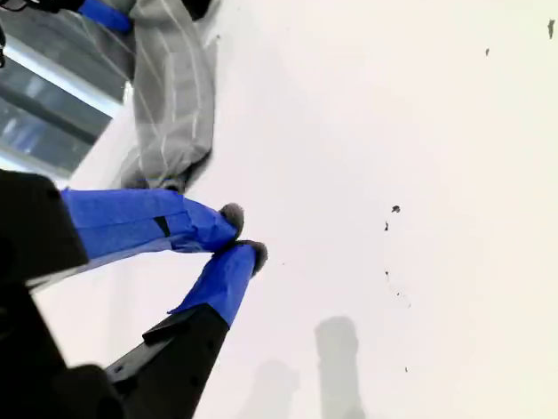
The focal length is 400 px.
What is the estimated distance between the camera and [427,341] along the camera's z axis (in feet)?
0.485

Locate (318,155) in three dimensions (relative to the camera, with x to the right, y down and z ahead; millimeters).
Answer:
(24, -34, 248)

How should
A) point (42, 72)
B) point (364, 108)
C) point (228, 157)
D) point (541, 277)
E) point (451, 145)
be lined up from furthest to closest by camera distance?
1. point (42, 72)
2. point (228, 157)
3. point (364, 108)
4. point (451, 145)
5. point (541, 277)

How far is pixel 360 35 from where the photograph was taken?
27.4 centimetres

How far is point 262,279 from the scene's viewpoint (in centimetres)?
23.2

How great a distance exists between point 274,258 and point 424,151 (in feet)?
0.331

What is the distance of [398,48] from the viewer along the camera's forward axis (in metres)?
0.235

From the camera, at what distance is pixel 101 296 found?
406mm

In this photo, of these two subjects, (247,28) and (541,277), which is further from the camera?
(247,28)

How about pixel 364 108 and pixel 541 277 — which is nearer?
pixel 541 277

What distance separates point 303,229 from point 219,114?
216mm

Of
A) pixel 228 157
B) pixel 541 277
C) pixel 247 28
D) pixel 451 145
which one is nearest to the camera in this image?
pixel 541 277

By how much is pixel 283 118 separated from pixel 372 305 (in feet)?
0.568

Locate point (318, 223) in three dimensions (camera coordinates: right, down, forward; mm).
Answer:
(22, 8, 219)

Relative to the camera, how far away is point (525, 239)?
13.9cm

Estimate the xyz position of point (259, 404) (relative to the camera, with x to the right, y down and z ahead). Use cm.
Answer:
(-0.9, 9.2, 19.2)

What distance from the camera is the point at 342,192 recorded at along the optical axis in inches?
8.53

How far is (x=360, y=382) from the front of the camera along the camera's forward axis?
0.160 meters

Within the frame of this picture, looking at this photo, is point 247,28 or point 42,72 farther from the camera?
point 42,72

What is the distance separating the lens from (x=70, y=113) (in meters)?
2.011

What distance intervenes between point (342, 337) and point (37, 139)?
2.168m

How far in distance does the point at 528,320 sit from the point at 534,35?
119mm
